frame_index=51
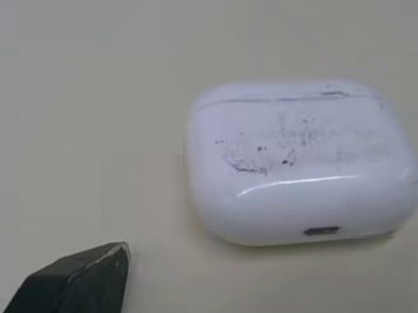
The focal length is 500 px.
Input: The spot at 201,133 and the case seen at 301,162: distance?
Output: 0.022 m.
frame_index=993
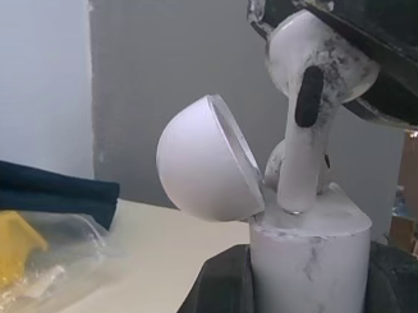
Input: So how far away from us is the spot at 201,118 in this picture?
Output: 0.078 m.
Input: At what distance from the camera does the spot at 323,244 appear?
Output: 0.073 m.
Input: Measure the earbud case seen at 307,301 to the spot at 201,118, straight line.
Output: 0.032 m.
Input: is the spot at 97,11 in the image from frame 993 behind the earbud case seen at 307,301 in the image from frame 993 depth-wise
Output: Yep.
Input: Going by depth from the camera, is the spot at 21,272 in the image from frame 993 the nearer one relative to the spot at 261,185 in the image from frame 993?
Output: Nope.
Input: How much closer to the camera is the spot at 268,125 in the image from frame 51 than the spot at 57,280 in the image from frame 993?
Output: 0.373 m.
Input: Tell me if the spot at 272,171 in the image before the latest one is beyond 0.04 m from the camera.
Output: Yep.
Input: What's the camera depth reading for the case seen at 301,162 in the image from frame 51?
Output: 0.101 m.
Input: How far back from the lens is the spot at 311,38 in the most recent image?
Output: 0.067 m.
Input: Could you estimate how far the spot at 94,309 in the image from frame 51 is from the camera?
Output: 0.079 m.
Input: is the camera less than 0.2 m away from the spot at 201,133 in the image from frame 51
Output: Yep.
